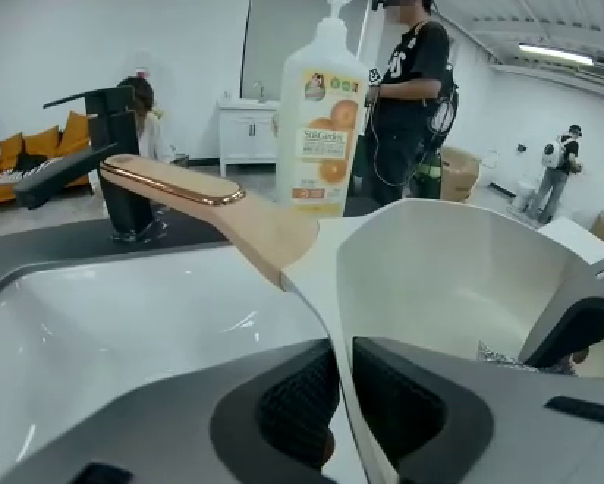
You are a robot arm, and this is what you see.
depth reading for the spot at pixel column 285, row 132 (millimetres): 240
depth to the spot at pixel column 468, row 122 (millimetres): 3115
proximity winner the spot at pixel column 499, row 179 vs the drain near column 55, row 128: Not found
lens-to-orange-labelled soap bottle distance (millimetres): 220
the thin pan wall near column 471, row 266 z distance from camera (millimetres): 203
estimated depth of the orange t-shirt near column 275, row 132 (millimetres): Not in the image
